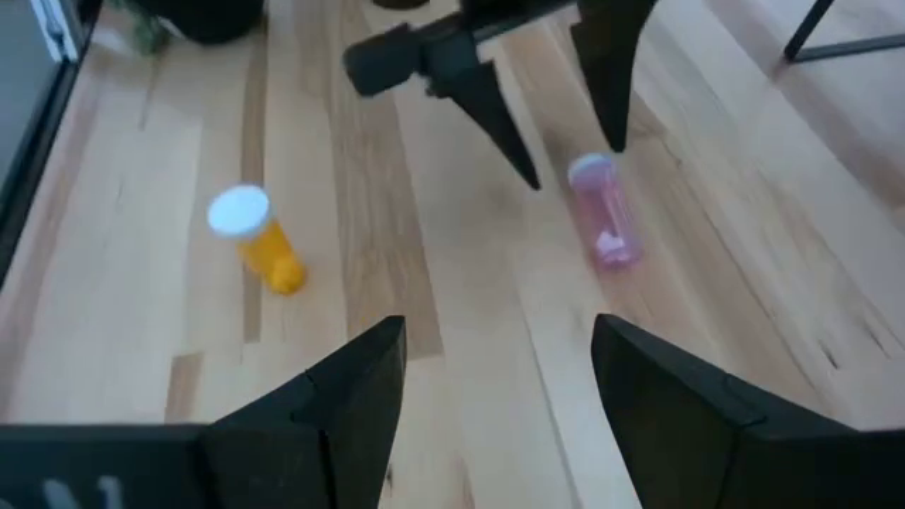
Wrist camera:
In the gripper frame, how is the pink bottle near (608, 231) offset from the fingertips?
72 mm right, 21 mm down and 148 mm forward
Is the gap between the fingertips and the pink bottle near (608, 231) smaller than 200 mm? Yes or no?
Yes
